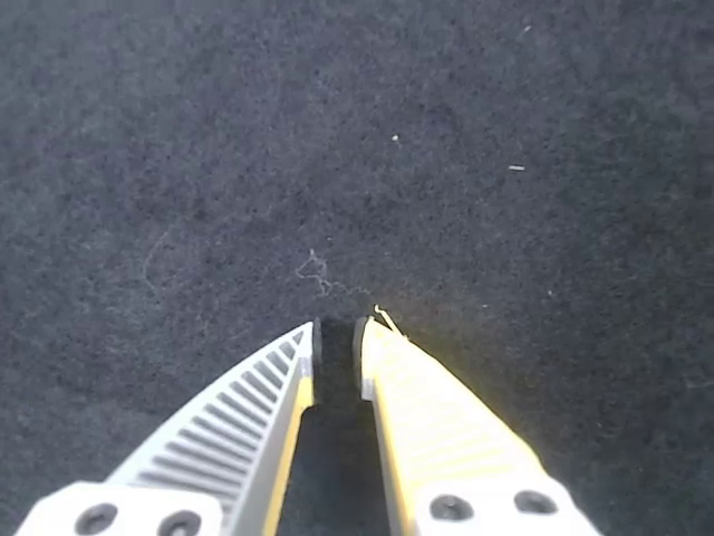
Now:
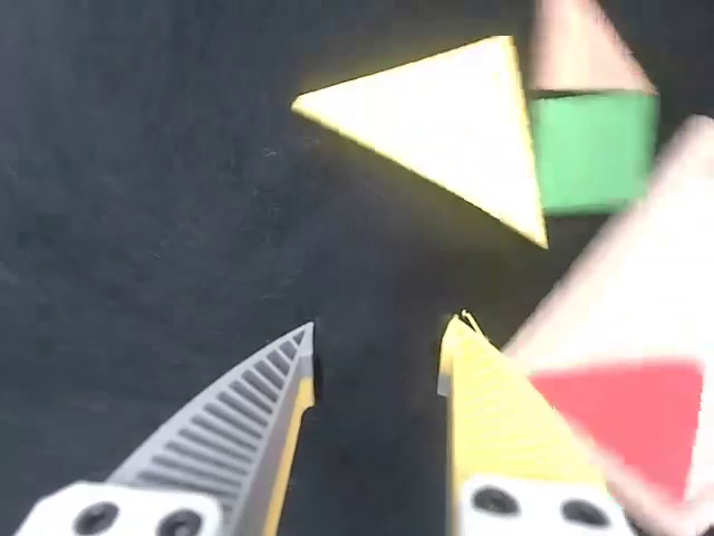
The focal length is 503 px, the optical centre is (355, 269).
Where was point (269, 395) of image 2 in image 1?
on the gripper
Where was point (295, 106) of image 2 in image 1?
out of view
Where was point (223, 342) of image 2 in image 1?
[537, 392]
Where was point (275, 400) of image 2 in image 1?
on the gripper
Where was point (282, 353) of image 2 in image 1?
on the gripper
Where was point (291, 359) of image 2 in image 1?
on the gripper
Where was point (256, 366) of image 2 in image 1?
on the gripper
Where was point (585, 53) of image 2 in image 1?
out of view
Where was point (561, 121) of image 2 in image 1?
out of view
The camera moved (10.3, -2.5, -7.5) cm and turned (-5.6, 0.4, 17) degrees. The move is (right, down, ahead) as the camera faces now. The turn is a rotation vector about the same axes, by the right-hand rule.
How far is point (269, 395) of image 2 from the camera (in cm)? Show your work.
Same point in image 1: it moves with the camera, so can't triangulate
Estimated depth ≈ 10.2 cm
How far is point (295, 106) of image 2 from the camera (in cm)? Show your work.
Same point in image 1: out of view, so can't triangulate
Estimated depth ≈ 18.5 cm
